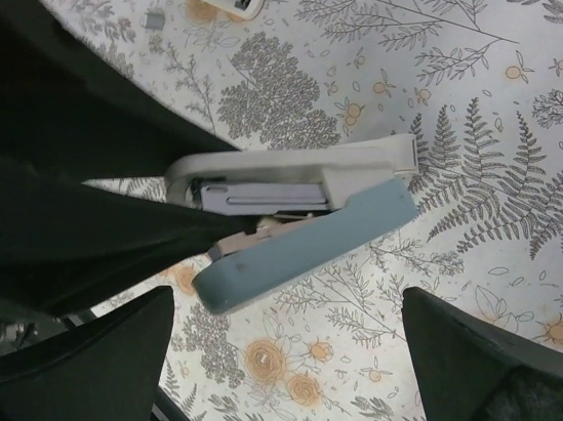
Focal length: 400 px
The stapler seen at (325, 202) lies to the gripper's right.
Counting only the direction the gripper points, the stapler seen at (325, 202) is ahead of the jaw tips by 0.041 metres.
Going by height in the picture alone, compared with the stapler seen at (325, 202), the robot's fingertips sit lower.
